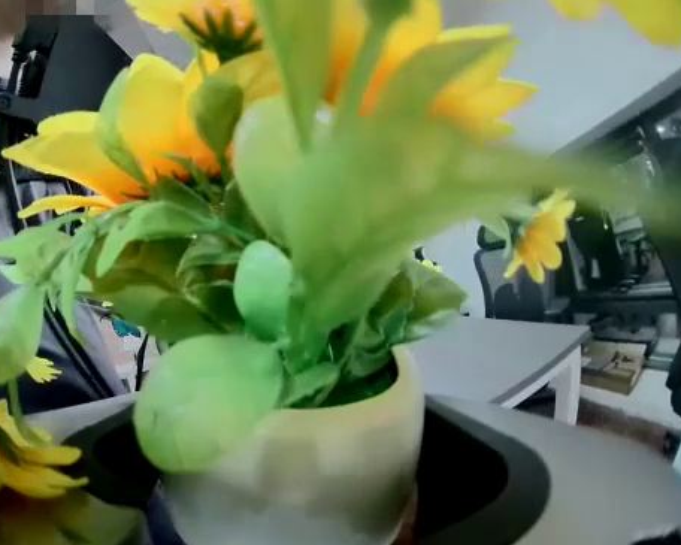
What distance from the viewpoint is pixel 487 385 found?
1.256 ft

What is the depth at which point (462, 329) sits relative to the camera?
2.433ft

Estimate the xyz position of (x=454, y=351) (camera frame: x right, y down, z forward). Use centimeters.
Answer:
(32.0, 21.2, 59.0)

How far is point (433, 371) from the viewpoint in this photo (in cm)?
51.5

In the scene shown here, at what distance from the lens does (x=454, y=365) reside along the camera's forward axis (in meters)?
0.513

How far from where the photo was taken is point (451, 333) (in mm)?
732

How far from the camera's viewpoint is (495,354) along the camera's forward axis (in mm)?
497

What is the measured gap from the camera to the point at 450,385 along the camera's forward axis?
42.6cm

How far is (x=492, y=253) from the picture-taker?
4.301ft

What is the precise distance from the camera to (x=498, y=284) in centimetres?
126.8
